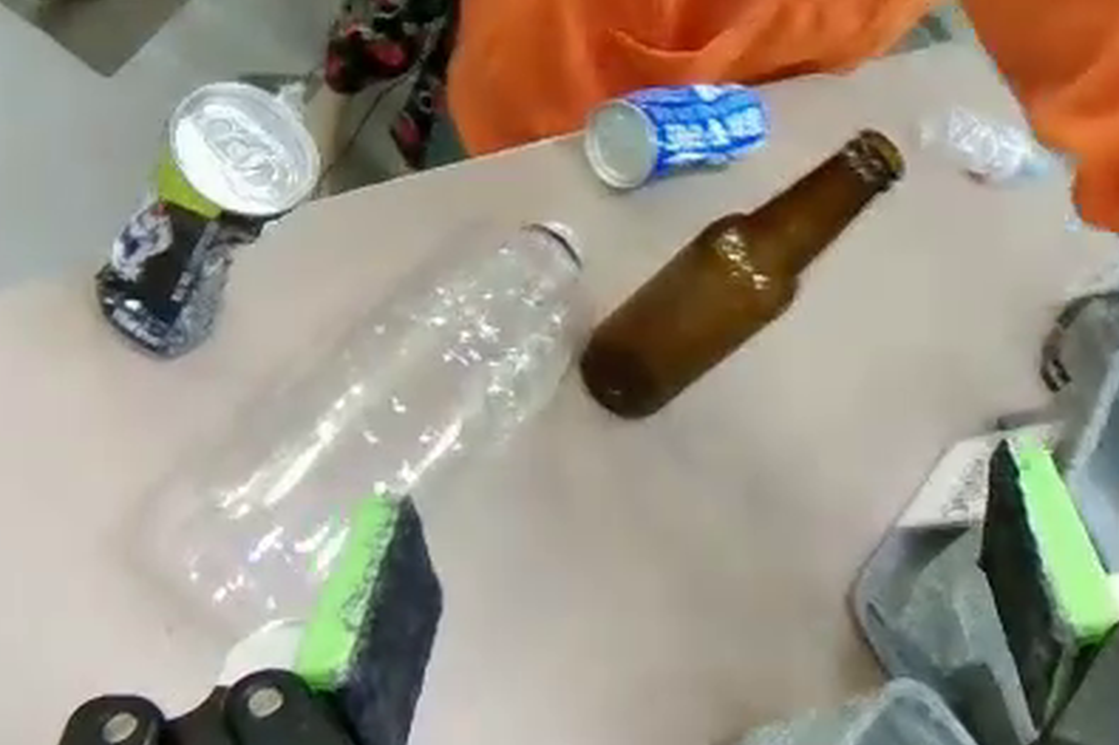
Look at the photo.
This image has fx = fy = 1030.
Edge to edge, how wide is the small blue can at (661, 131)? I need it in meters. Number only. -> 0.049
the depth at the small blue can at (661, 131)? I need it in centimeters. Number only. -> 58.4
